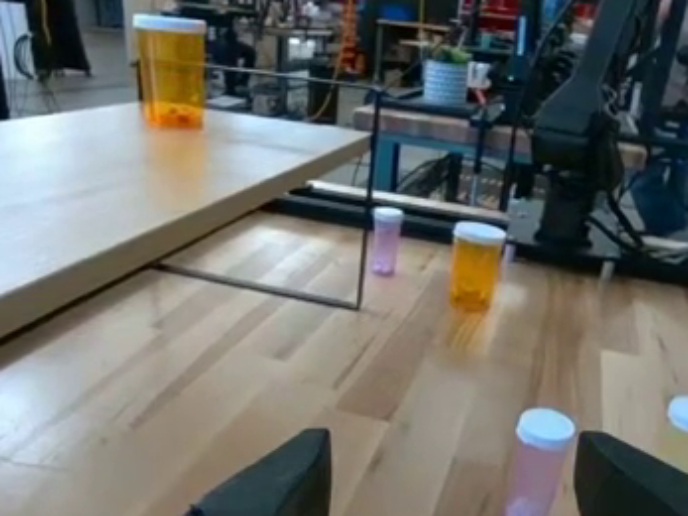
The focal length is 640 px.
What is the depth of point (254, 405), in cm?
40.7
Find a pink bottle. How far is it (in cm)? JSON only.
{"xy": [540, 471], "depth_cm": 30.8}
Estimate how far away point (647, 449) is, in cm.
40.8
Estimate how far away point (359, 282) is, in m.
0.560
